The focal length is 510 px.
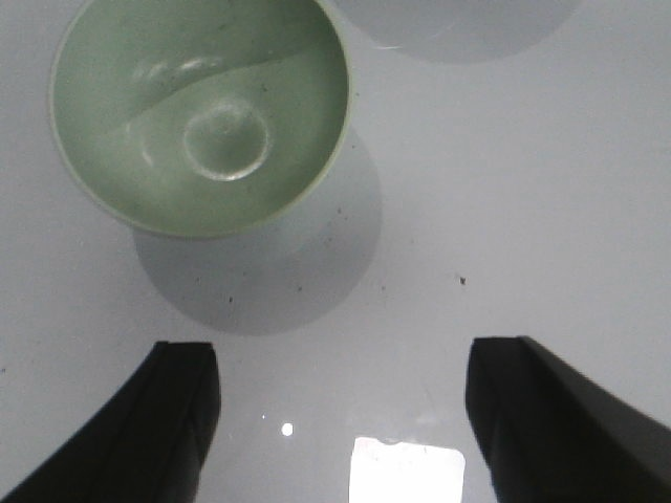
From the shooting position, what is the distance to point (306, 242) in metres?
0.29

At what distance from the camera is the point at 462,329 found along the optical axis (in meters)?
0.28

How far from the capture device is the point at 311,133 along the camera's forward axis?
279 millimetres

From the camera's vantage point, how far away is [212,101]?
0.30 m

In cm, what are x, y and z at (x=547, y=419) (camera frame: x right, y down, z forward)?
(3.5, 2.9, 8.5)

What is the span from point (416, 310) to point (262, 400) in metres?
0.10

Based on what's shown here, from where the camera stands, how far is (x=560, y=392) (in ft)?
0.28

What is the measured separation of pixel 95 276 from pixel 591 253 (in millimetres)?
273

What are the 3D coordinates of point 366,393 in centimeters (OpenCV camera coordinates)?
(1.8, 8.2, 27.5)

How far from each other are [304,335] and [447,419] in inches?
3.43

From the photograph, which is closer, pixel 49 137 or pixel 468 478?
pixel 468 478

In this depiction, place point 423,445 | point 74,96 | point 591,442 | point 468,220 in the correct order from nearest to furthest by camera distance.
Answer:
point 591,442 < point 74,96 < point 423,445 < point 468,220

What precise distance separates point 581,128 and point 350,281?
16.3cm

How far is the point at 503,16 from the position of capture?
0.32m

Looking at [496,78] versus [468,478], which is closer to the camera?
[468,478]

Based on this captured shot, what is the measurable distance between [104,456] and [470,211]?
0.25 meters

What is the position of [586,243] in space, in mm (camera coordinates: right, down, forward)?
(143, 2, 292)

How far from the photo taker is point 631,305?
0.940ft

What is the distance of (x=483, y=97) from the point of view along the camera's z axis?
30.5 centimetres

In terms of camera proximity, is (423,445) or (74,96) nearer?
(74,96)

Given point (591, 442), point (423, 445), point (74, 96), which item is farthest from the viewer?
point (423, 445)

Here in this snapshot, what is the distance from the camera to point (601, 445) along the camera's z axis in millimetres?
75

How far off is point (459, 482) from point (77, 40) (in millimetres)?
288
